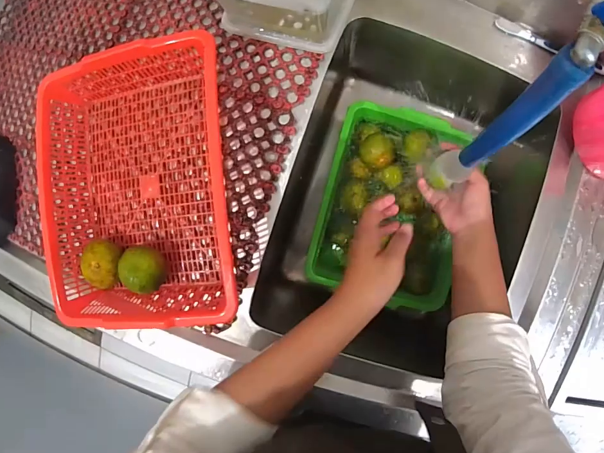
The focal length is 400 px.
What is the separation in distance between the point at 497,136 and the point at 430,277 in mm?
437

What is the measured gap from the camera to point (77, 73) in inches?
14.76

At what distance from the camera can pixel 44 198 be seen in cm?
39.3

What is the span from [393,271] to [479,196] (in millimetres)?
183

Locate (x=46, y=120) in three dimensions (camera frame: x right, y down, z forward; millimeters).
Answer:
(-316, -127, 394)

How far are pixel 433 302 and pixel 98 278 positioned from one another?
52.3cm

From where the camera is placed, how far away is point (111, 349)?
155.7 cm

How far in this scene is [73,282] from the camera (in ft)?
1.436

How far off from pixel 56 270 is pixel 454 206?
508 mm

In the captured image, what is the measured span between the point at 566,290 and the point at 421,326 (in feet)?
1.045

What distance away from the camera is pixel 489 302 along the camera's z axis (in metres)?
0.413

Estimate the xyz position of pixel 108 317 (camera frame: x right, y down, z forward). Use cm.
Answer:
(-22.0, 10.0, 39.7)

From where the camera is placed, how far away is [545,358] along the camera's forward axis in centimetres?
43.9

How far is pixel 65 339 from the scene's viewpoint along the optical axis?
62.71 inches

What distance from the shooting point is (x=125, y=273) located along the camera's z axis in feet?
1.359

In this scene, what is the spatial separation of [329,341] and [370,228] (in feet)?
0.400

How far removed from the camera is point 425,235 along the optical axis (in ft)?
2.182

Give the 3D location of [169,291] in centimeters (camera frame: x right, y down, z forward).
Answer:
(-17.1, 8.2, 48.0)
